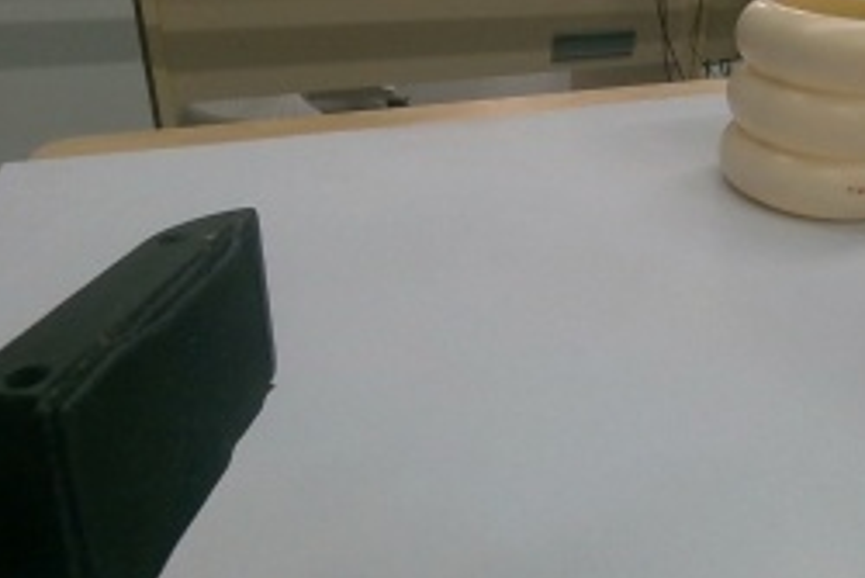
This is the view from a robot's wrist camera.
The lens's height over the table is 6.3 inches.
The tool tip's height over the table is 4.3 inches.
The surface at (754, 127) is 1.7 inches above the table.
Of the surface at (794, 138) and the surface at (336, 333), the surface at (794, 138) is higher.
